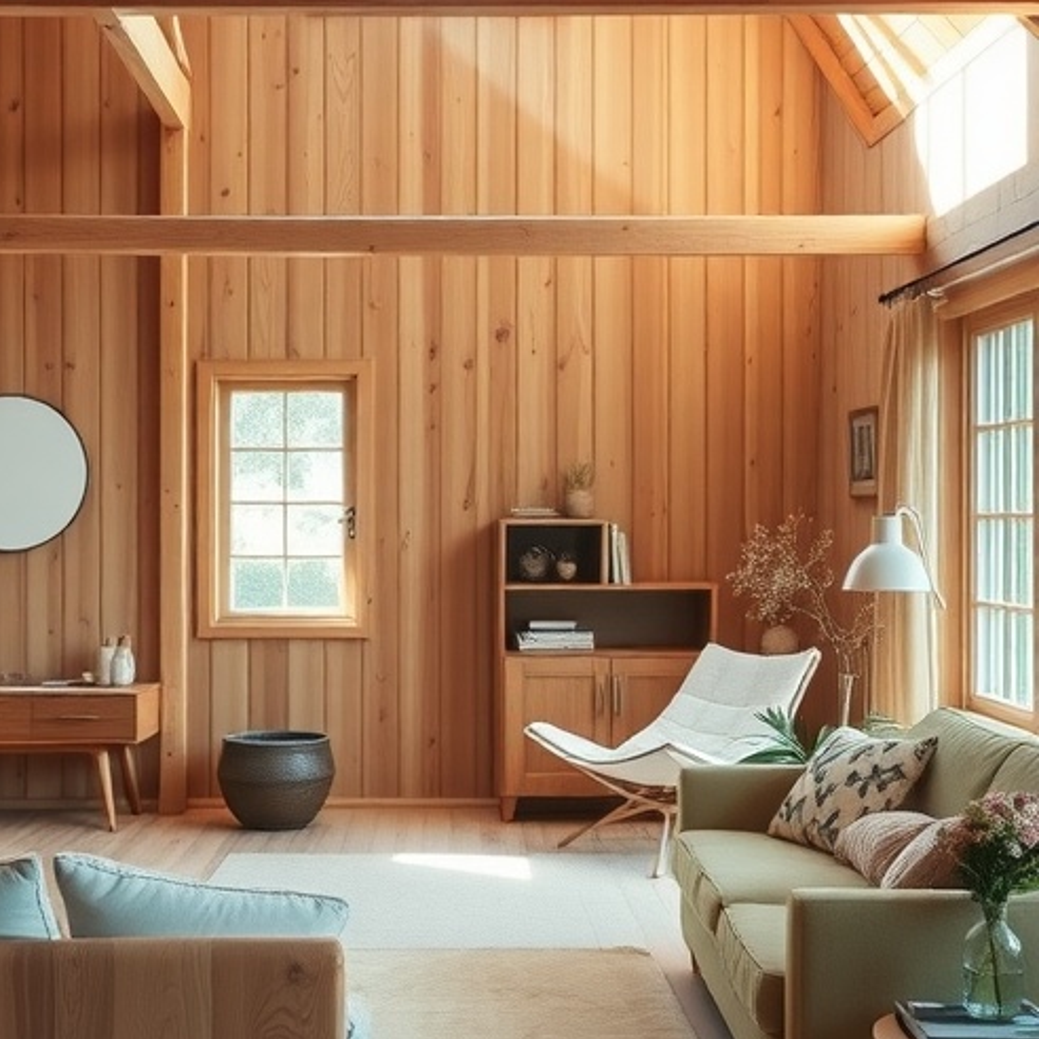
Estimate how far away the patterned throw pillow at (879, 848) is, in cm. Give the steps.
Endpoints: (852, 870), (914, 810)
Real span ≈ 21.2 cm
Span in the image = √((914 − 852)² + (870 − 810)²) = 86 px
Focal length ≈ 1740 px
Depth = focal length × real span ÷ span in the image = 1740 × 21.2 ÷ 86 = 428.9 cm
